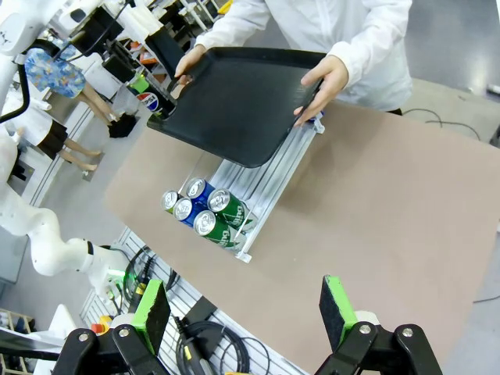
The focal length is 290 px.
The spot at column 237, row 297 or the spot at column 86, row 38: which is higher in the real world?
the spot at column 86, row 38
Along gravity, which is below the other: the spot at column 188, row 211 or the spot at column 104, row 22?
the spot at column 188, row 211
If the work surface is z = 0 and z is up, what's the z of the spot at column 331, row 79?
around 21.6 centimeters
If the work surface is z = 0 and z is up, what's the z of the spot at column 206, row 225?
around 14.4 centimeters
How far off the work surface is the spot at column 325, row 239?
around 0.0 centimeters
